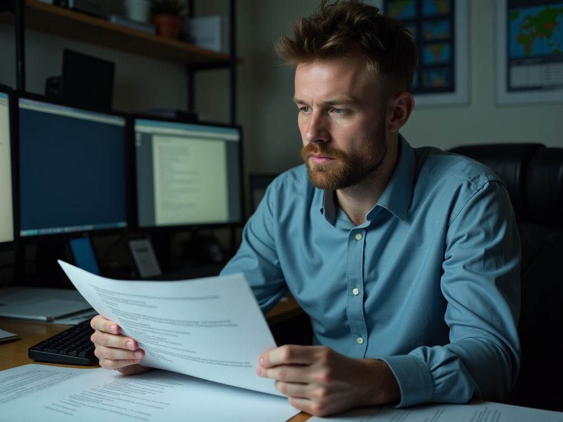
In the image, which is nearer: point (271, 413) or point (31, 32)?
point (271, 413)

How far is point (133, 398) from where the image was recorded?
2.66 ft

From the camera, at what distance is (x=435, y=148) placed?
1.32m

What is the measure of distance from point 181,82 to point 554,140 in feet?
4.80

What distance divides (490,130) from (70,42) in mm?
1515

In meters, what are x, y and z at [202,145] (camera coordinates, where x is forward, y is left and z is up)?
(1.98, 0.26, 0.22)

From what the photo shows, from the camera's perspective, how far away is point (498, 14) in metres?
2.17

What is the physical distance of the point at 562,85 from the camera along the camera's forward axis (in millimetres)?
2097

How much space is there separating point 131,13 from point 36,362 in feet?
4.61

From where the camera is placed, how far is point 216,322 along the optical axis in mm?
731

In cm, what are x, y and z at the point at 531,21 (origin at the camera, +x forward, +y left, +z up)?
(213, -89, 67)

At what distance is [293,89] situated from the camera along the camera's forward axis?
8.55 feet

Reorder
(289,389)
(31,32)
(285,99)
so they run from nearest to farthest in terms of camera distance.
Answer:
(289,389) < (31,32) < (285,99)

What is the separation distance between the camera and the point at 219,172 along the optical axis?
2048mm

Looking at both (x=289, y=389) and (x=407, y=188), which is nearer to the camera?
(x=289, y=389)

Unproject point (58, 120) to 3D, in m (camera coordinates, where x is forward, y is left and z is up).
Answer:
(1.54, 0.58, 0.23)

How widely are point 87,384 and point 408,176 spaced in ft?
2.36

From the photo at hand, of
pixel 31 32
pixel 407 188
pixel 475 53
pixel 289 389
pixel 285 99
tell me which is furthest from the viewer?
pixel 285 99

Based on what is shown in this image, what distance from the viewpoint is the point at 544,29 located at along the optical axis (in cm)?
211

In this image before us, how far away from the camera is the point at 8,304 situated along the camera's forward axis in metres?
1.36

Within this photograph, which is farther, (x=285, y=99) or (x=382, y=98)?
(x=285, y=99)

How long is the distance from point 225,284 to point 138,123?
1.23 metres

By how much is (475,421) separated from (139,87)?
1.87m
